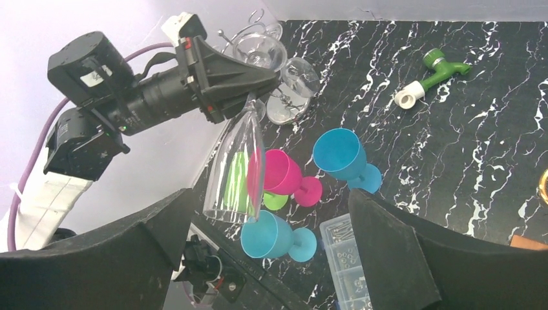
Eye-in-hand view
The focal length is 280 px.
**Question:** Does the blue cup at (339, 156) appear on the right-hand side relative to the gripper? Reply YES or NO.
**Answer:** YES.

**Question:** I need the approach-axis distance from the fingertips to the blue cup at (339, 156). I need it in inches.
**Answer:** 10.7 in.

